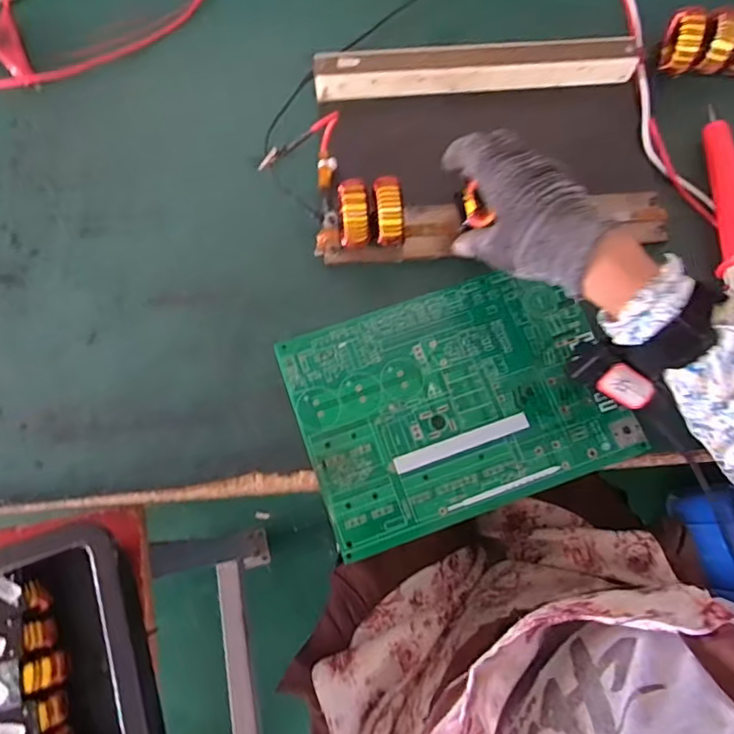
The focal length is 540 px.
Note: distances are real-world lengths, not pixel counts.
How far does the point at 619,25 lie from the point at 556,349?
0.351 metres

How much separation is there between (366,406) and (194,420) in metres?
0.138

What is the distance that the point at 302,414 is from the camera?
1.434ft

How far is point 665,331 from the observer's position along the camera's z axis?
0.349 meters

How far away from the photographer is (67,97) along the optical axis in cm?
51.7

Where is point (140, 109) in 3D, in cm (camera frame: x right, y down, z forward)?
(-21.6, -24.5, 51.6)

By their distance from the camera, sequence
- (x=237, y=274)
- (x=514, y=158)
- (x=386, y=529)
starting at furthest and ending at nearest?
(x=237, y=274)
(x=386, y=529)
(x=514, y=158)

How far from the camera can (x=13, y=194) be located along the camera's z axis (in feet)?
1.605

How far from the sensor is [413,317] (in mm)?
458

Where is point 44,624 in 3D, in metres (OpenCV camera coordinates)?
(-0.235, 0.187, 0.394)

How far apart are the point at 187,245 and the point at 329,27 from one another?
0.930ft

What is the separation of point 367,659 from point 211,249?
1.251 feet

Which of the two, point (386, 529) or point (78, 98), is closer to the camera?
point (386, 529)

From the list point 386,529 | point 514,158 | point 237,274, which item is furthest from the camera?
point 237,274

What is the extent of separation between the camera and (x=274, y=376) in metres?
0.446

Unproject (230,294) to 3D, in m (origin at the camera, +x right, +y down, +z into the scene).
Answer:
(-0.116, -0.062, 0.461)

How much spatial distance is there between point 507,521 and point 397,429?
208 mm

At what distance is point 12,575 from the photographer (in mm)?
389

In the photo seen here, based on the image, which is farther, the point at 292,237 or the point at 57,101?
the point at 57,101

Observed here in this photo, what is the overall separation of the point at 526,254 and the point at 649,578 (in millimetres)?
347

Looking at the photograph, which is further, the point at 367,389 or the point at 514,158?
the point at 367,389

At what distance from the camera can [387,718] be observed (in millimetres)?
453

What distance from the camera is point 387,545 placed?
407 millimetres
